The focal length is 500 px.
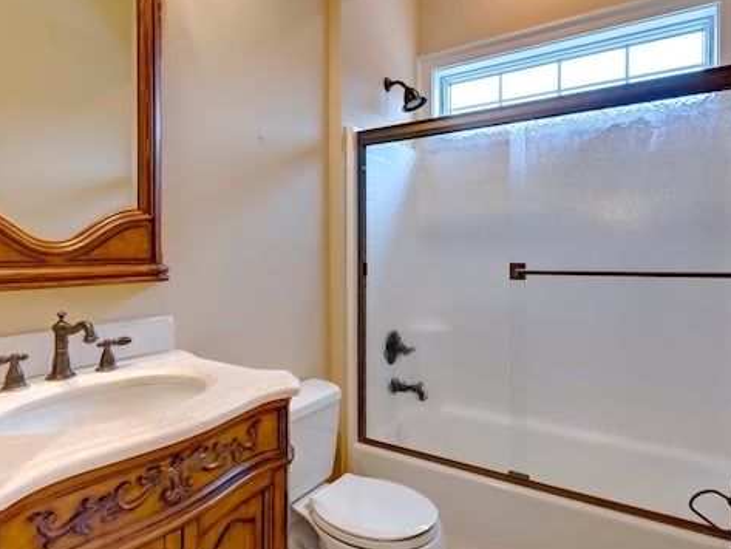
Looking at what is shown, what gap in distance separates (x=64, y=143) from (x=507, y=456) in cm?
197

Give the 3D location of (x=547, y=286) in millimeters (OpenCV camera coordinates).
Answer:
(847, 57, 2368)

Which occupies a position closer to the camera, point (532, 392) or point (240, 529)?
point (240, 529)

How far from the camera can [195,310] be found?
1.59 m

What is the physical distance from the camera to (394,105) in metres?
2.57

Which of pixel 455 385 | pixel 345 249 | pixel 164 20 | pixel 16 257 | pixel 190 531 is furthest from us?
pixel 455 385

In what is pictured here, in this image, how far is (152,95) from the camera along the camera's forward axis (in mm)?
1408

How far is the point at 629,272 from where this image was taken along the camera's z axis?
2237 millimetres

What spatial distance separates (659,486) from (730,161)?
129 centimetres

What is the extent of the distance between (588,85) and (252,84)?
5.64 ft

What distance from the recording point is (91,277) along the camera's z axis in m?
1.27

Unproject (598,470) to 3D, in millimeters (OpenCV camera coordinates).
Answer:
(988, 835, 2172)

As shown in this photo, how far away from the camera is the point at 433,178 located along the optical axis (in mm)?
2505

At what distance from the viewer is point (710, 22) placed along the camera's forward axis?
2.23 meters

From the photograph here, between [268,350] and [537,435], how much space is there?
4.14ft

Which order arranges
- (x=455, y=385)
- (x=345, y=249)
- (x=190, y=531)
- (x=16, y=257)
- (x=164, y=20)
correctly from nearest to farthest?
(x=190, y=531) → (x=16, y=257) → (x=164, y=20) → (x=345, y=249) → (x=455, y=385)

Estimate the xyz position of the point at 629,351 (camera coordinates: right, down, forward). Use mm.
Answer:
(1193, 350, 2318)

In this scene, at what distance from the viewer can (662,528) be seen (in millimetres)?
1628

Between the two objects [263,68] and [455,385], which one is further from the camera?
[455,385]

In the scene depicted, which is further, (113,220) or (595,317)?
(595,317)

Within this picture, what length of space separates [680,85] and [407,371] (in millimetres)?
1601

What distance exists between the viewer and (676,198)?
213 centimetres

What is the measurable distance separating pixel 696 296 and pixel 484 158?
105cm
